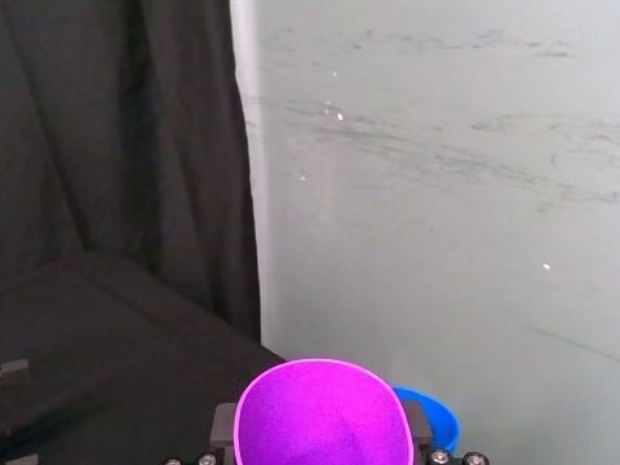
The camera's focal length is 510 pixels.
<question>whether the purple cup near column 319, row 451 is farther from the viewer than point column 227, row 353
Write 1 for yes and 0 for no.</question>
<answer>0</answer>
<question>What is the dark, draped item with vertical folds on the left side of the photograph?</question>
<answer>It appears to be a black cloth or curtain.</answer>
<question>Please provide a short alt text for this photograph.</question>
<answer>Robot gripper holding a cup near a wall</answer>
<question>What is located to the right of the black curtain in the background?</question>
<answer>A scuffed grey wall</answer>
